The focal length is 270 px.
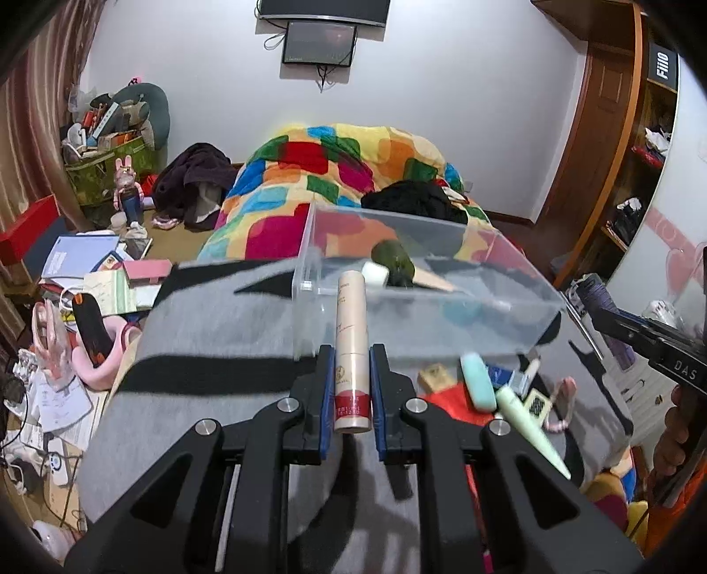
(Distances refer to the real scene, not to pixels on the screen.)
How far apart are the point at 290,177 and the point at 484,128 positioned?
168.7 cm

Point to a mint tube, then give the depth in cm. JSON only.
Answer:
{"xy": [477, 384], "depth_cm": 18.3}

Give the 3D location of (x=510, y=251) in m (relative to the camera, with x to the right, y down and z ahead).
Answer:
(0.201, -0.042, 0.305)

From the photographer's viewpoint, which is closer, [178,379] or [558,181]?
[178,379]

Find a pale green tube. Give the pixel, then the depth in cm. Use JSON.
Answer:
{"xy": [525, 424], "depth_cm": 15.6}

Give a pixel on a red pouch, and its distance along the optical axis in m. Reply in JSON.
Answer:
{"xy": [450, 399], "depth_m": 0.183}

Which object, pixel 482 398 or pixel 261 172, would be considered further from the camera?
pixel 261 172

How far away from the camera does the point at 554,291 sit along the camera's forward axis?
8.96 inches

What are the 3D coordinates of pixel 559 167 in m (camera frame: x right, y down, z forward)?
(1.817, -1.036, 1.717)

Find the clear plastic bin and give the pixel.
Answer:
(521, 324)

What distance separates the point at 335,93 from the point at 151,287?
4.886ft

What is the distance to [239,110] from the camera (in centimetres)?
131.6

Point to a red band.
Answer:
(352, 406)

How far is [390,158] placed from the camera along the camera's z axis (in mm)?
867

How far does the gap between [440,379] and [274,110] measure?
1734mm

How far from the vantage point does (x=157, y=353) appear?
0.180 metres

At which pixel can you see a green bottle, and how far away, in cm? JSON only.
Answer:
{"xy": [393, 265], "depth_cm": 29.1}

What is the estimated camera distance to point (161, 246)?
0.712 m

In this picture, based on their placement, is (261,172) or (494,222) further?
(494,222)

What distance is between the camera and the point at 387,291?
18.4cm

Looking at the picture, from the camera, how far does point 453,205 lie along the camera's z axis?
0.787m

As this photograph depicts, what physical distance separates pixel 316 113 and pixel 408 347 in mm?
1676

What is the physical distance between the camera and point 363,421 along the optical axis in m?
0.088
